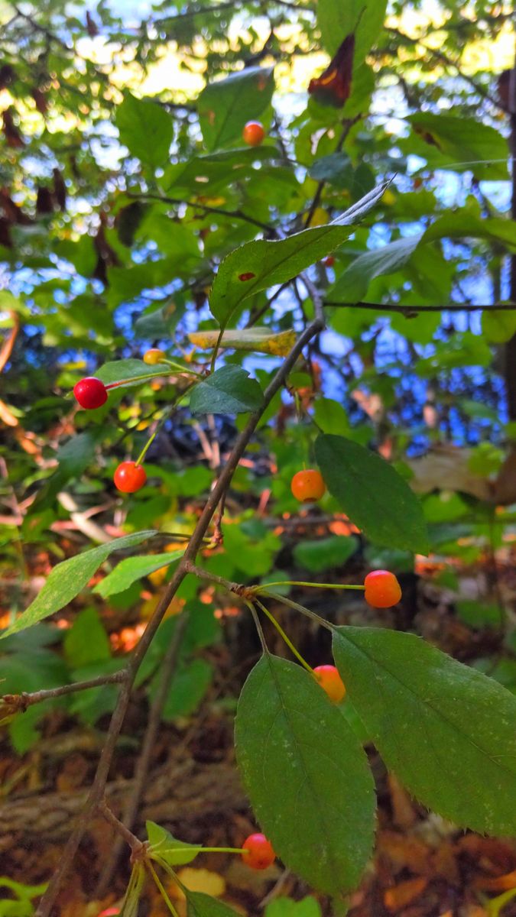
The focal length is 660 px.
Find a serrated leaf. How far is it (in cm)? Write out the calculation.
Position in the image: (305, 775)
Opposite edges: (264, 656), (343, 890)
Apparent size = sqrt((343 - 264)^2 + (890 - 656)^2) = 247 px
Actual size: about 5.7 cm
Distance = focal length * actual size / apparent size = 660 * 5.7 / 247 = 15.2 cm
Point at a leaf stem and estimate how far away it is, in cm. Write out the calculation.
Position in the image: (303, 583)
Opposite edges: (250, 587), (365, 586)
Apparent size = sqrt((365 - 250)^2 + (587 - 586)^2) = 115 px
Actual size: about 3.0 cm
Distance = focal length * actual size / apparent size = 660 * 3.0 / 115 = 17.2 cm
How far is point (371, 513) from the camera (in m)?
0.22
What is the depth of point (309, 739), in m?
0.15
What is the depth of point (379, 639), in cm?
16.8
